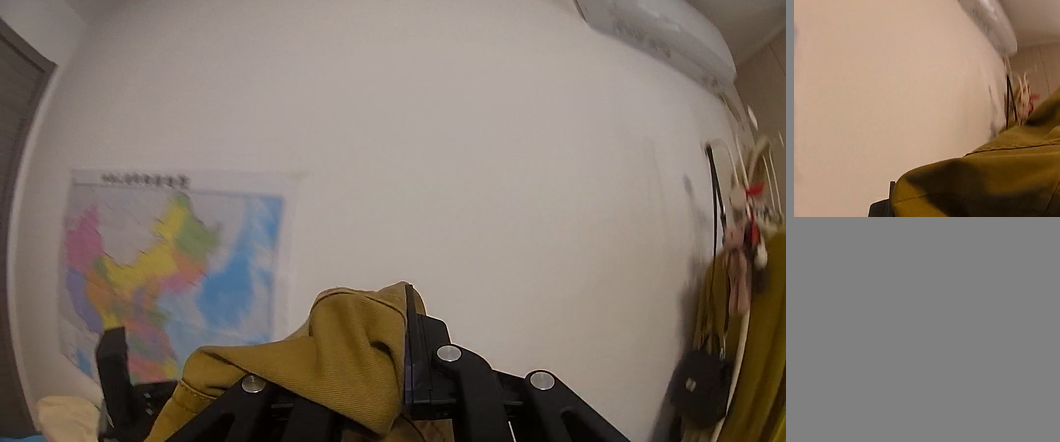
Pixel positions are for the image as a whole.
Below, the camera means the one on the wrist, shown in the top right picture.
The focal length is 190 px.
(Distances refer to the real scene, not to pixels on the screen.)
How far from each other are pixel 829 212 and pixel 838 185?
0.192 feet

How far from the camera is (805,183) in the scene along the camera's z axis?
0.847 ft

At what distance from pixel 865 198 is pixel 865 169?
6.8cm

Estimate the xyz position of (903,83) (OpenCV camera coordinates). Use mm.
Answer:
(-61, -67, 505)

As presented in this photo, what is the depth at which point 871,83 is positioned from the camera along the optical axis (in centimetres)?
42.2

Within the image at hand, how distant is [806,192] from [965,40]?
920 mm

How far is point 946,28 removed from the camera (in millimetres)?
767

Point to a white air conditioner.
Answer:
[987, 11]

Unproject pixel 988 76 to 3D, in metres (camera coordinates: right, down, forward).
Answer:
(0.392, -0.208, 1.133)

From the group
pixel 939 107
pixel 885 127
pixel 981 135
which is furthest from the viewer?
pixel 981 135

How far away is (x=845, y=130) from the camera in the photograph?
351mm

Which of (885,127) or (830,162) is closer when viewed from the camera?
(830,162)

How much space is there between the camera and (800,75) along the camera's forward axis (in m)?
0.286

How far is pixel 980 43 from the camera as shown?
110.6 centimetres

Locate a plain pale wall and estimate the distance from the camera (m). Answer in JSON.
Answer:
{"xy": [880, 66], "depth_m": 0.447}

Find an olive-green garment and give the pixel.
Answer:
(1032, 179)

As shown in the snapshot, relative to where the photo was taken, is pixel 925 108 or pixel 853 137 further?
pixel 925 108

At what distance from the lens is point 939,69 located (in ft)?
2.176

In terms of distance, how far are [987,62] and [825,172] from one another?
1.133 metres

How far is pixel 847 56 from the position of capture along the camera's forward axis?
0.372 metres
